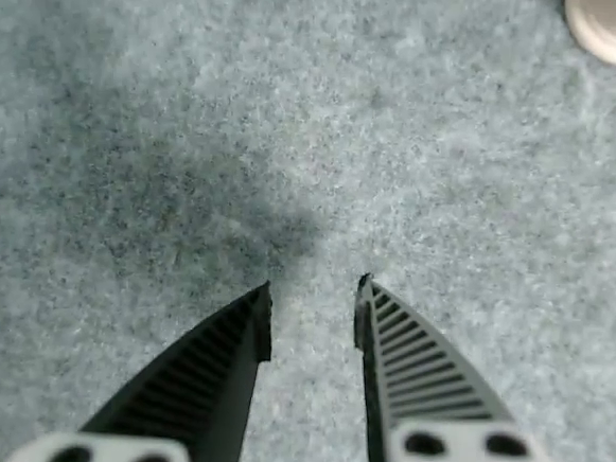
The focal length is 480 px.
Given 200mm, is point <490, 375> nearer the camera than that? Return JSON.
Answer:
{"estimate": true}
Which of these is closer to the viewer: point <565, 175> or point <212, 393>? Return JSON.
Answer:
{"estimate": "point <212, 393>"}
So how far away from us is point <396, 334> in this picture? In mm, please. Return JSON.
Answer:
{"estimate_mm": 104}
